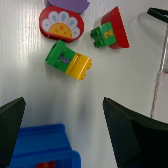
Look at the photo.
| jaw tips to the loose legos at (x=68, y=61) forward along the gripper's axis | 5.8 centimeters. |
